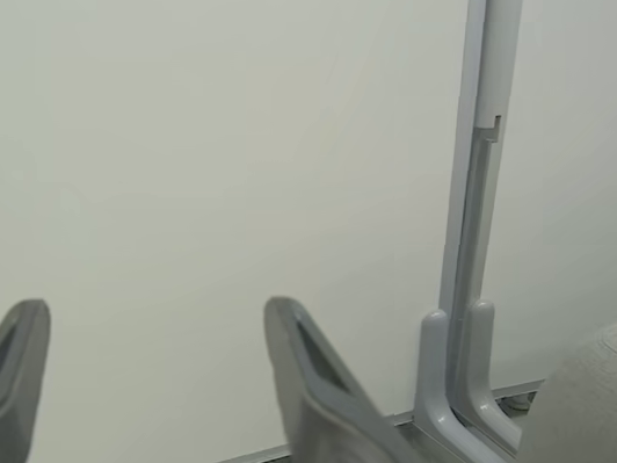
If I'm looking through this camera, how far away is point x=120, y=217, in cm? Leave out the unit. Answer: 59.7
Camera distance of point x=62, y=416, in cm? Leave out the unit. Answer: 62.1
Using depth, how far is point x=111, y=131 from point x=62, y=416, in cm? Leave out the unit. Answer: 34.2
